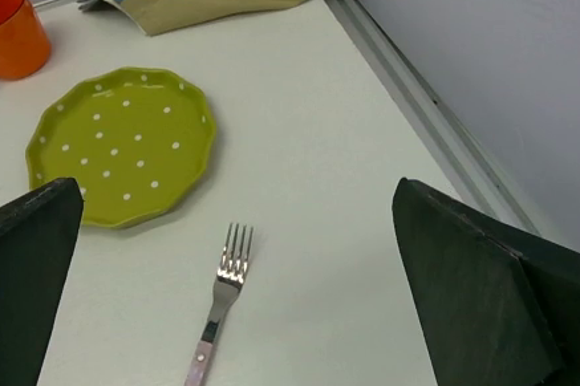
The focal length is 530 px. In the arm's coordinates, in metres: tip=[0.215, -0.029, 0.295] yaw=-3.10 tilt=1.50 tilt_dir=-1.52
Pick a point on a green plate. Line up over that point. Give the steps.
Green plate: at (133, 131)
Where the gripper would land: (287, 384)
Gap right in the image ≈ -0.145 m
Gap up in the image ≈ 0.241 m
Image right, in the arm's axes = (cos(yaw), sin(yaw)) = (cos(-3.10), sin(-3.10)) = (-0.999, -0.042)
Image up, in the arm's axes = (-sin(yaw), cos(yaw)) = (0.042, -0.999)
Move = gap right * image right + gap up * image up = -0.145 * (-0.999, -0.042) + 0.241 * (0.042, -0.999) = (0.155, -0.235) m
New position = tip + move = (0.215, -0.029) + (0.155, -0.235) = (0.370, -0.264) m
Length of the move = sqrt(0.155^2 + (-0.235)^2) = 0.282 m
Lined up before the move (within 0.02 m)? 0.282 >= 0.02, so no
